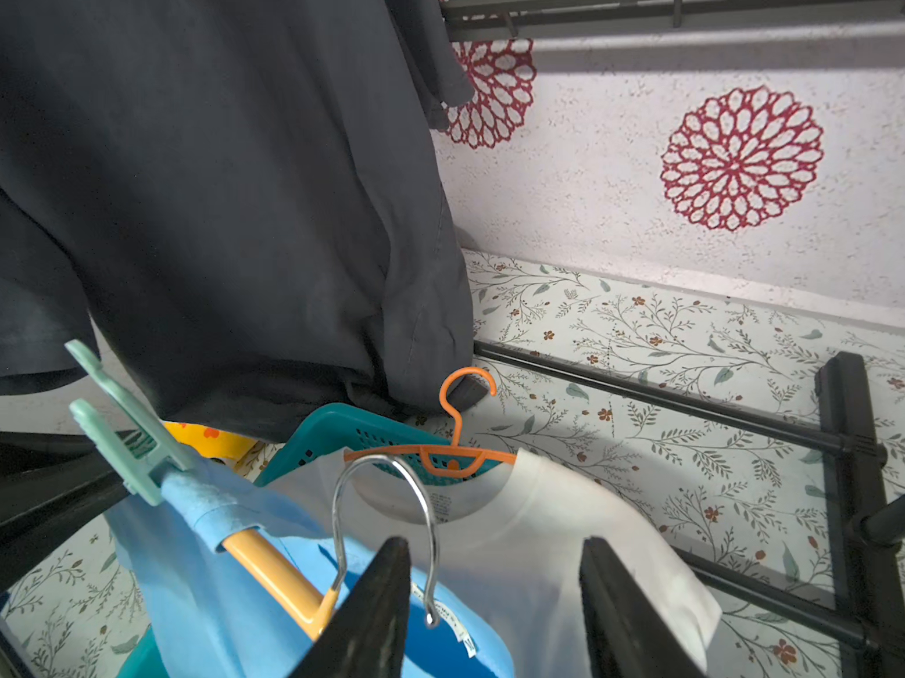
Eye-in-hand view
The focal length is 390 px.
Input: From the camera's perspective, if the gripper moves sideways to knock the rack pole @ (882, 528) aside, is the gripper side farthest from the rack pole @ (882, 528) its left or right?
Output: left
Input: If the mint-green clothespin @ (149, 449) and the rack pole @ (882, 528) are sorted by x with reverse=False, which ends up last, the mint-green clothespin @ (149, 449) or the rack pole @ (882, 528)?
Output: the rack pole
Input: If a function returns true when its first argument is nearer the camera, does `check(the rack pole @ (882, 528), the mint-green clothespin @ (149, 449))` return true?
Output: no
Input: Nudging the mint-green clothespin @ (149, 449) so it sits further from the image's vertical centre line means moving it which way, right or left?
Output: left
